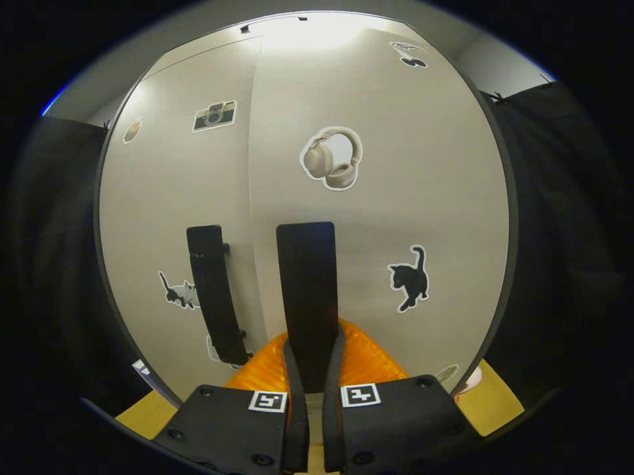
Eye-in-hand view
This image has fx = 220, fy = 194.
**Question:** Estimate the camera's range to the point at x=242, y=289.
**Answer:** The distance between the lens and the point at x=242, y=289 is 171 millimetres.

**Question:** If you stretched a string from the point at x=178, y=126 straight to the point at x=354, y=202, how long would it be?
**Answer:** Going straight from the point at x=178, y=126 to the point at x=354, y=202 covers 194 millimetres.

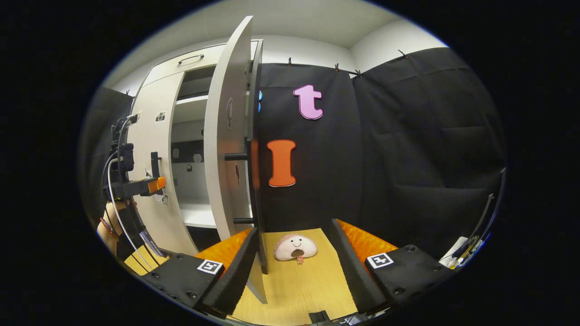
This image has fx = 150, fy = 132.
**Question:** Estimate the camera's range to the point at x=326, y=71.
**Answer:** The distance between the lens and the point at x=326, y=71 is 840 millimetres.

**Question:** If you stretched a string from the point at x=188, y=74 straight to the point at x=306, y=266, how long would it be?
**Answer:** Going straight from the point at x=188, y=74 to the point at x=306, y=266 covers 1023 millimetres.

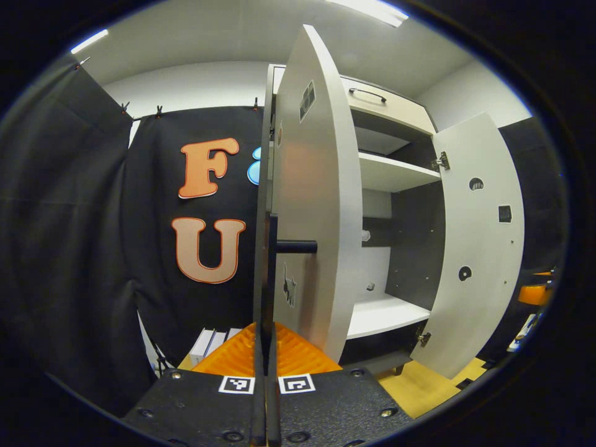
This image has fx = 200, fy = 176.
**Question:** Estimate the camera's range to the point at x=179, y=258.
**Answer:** The distance between the lens and the point at x=179, y=258 is 661 millimetres.

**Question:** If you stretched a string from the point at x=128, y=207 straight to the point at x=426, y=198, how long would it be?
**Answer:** Going straight from the point at x=128, y=207 to the point at x=426, y=198 covers 1137 millimetres.

